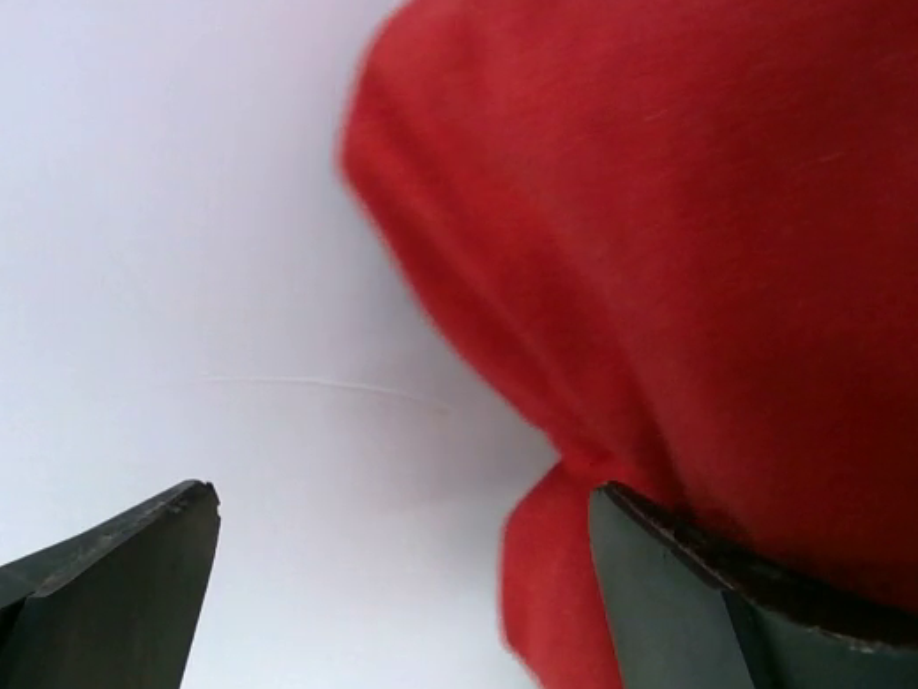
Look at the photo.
### So is the red cloth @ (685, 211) left of the fingers, or right of them?
Looks like right.

